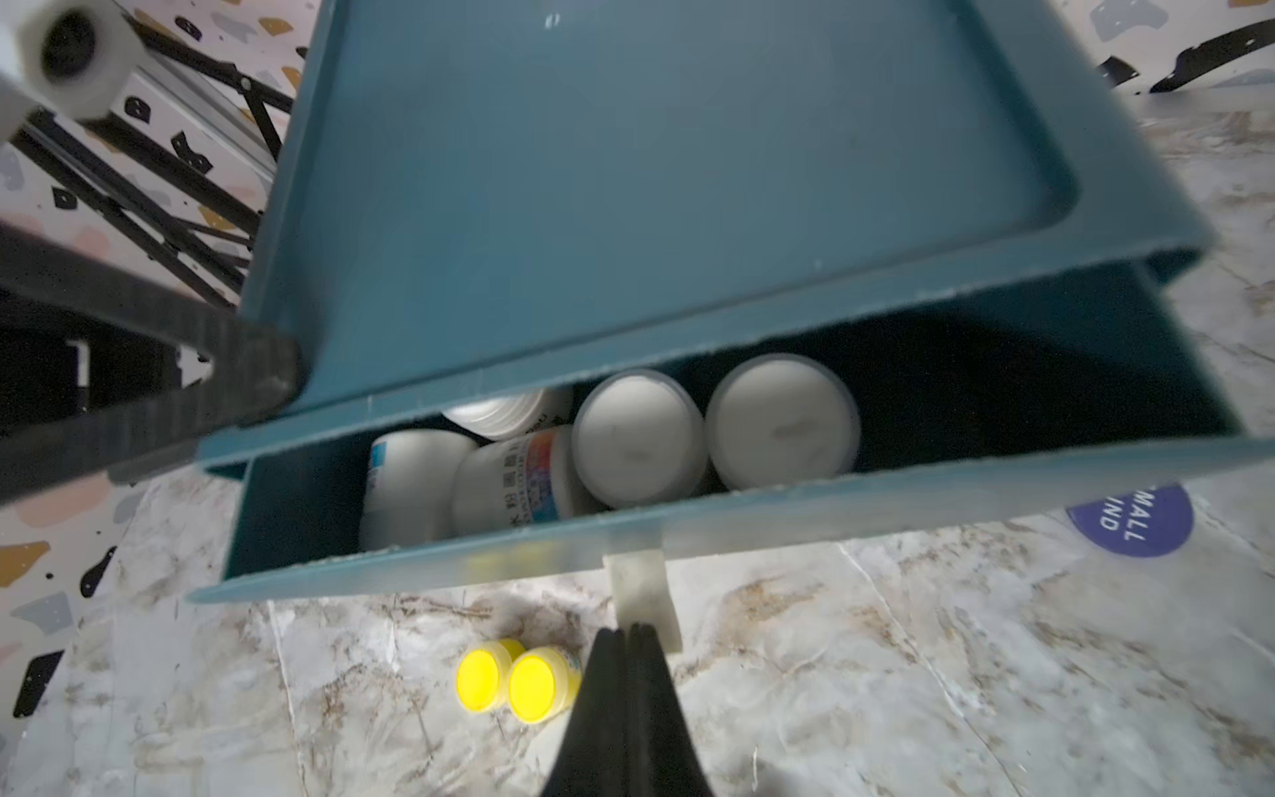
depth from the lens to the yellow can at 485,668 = 260 mm
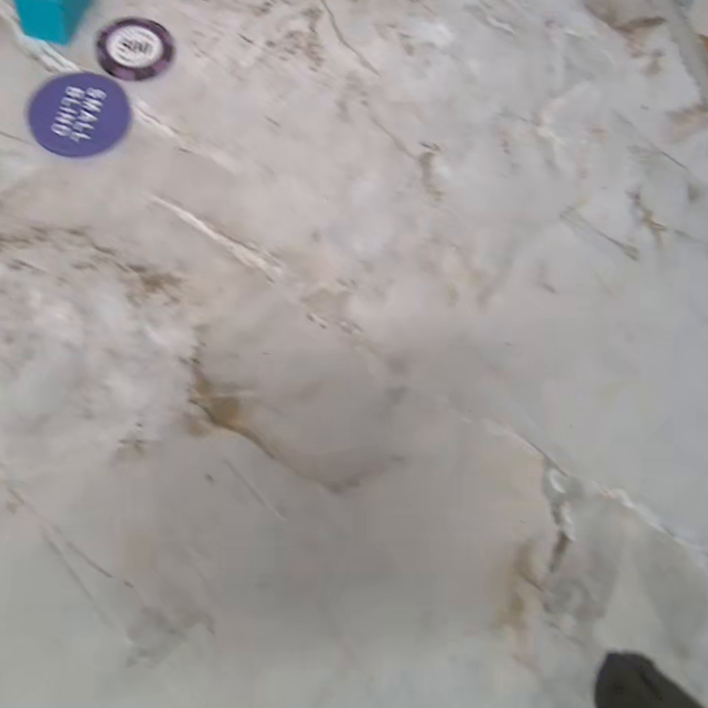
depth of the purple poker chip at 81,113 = 321 mm
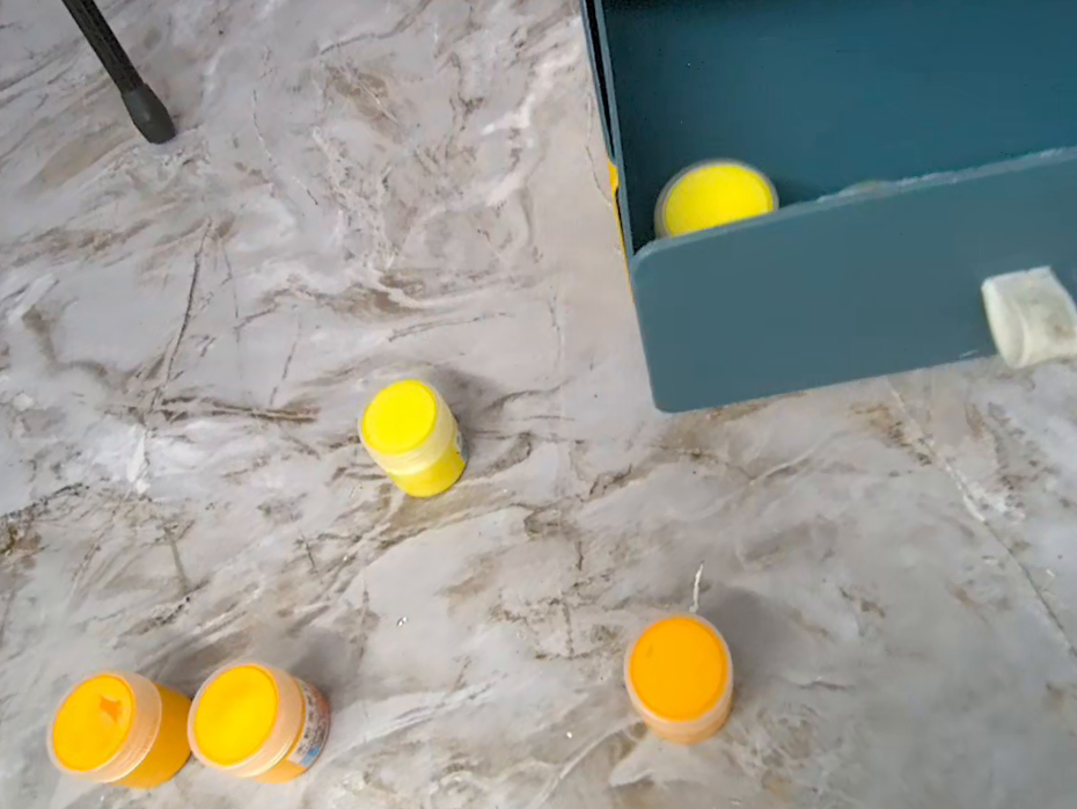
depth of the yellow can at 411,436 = 288 mm
